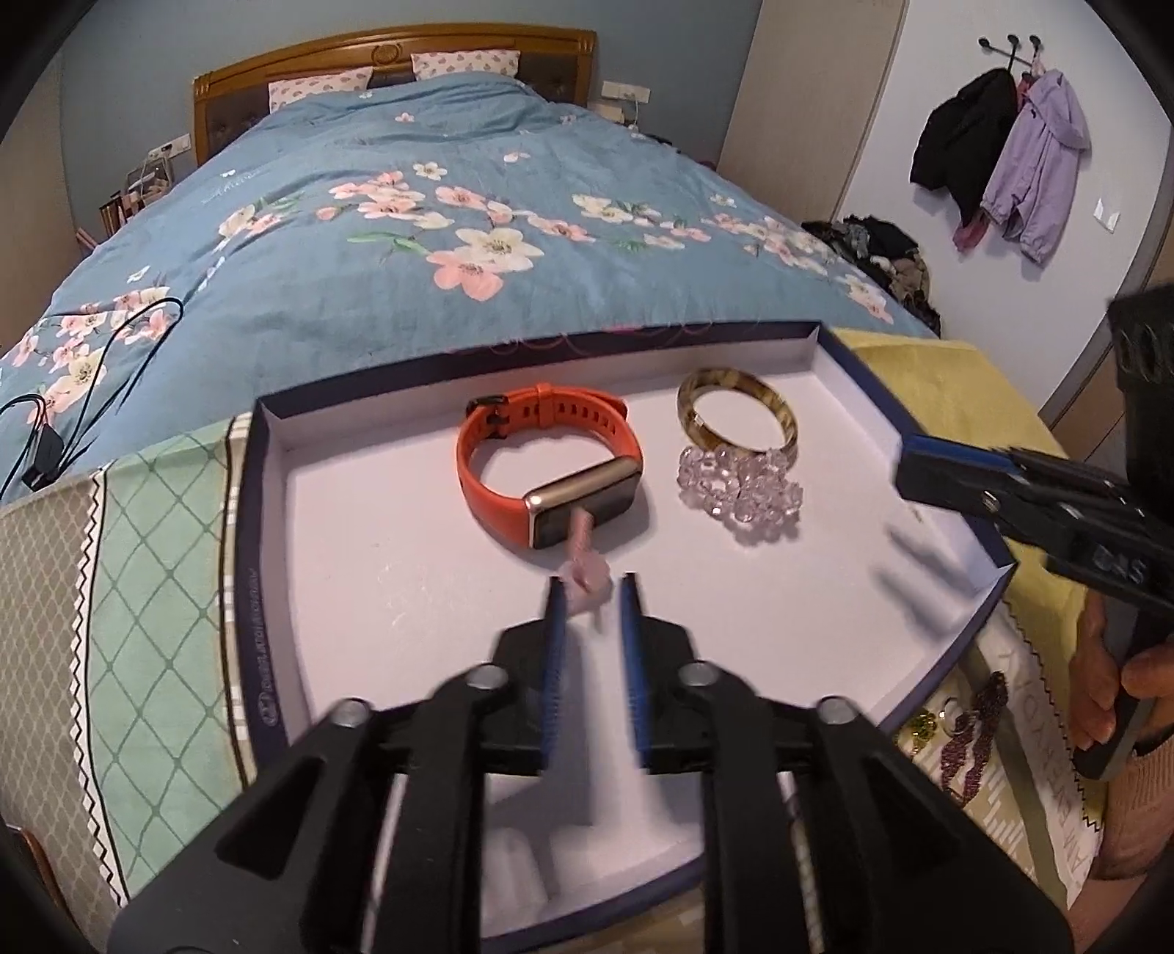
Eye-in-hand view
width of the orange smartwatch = 65mm.
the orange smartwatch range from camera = 137mm.
